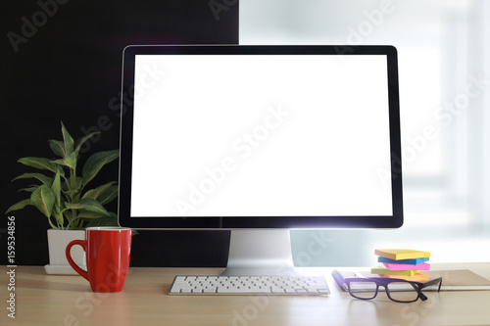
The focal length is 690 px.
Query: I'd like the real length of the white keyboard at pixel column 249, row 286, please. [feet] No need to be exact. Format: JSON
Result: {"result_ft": 1}
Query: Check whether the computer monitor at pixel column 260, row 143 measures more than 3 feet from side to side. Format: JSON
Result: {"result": false}
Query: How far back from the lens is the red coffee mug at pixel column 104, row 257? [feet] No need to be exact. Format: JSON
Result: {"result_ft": 4}
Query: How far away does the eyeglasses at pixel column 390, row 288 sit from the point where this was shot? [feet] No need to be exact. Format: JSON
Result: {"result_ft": 4}
